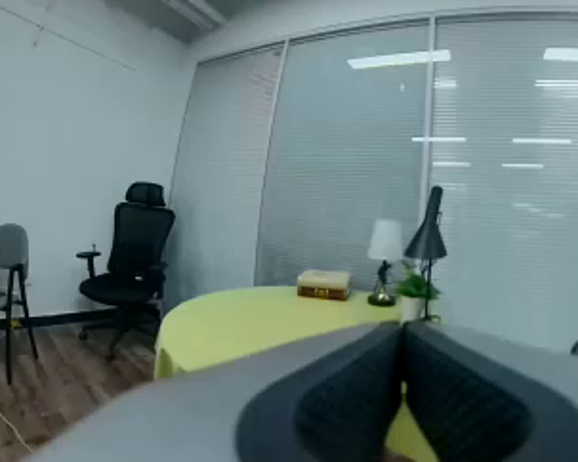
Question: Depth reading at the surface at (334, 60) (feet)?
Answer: 5.6 feet

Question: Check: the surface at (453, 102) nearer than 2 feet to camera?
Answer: nope

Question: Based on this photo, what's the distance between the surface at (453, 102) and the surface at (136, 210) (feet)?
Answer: 8.1 feet

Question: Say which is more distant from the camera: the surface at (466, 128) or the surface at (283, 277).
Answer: the surface at (283, 277)

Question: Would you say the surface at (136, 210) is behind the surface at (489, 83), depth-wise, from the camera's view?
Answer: yep

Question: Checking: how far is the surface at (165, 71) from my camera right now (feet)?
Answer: 8.3 feet

